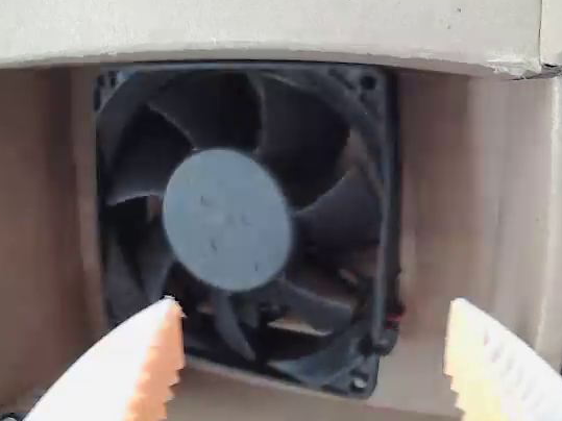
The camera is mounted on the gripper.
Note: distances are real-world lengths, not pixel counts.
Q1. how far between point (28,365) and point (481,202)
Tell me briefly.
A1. 174mm or so.

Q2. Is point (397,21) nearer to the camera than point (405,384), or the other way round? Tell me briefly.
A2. Closer: point (397,21)

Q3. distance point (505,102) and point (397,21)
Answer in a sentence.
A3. My estimate is 90mm.

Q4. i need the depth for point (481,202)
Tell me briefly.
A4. About 172mm.

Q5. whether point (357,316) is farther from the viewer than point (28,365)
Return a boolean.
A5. false

